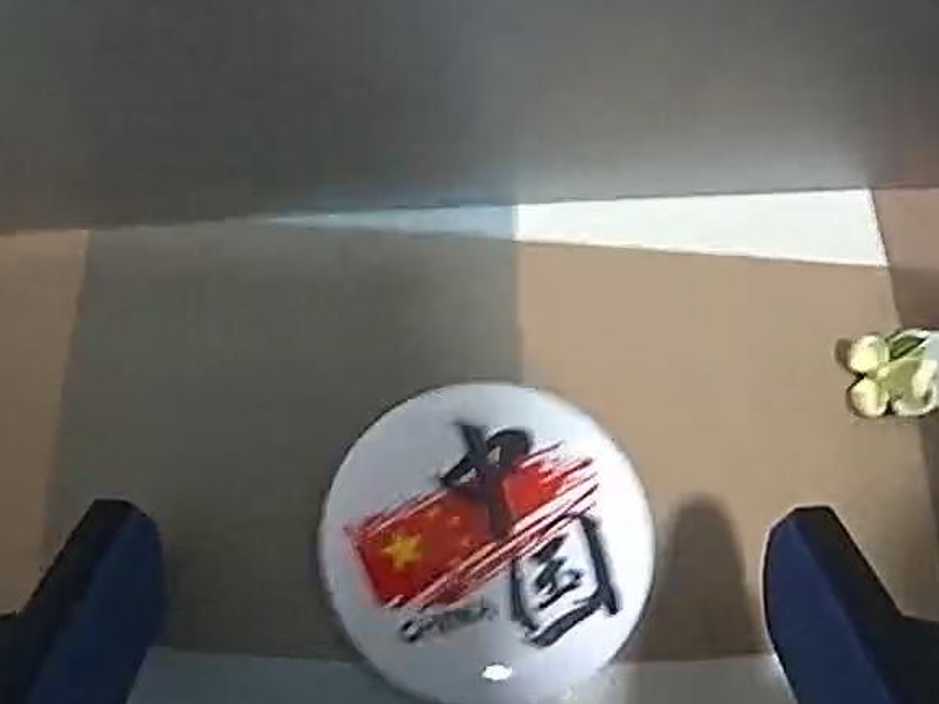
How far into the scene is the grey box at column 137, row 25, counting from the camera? About 10.5 cm
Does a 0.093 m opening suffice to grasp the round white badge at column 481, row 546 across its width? Yes
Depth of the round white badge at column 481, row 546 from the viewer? About 12.1 cm
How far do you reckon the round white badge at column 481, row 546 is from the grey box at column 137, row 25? About 7.4 cm
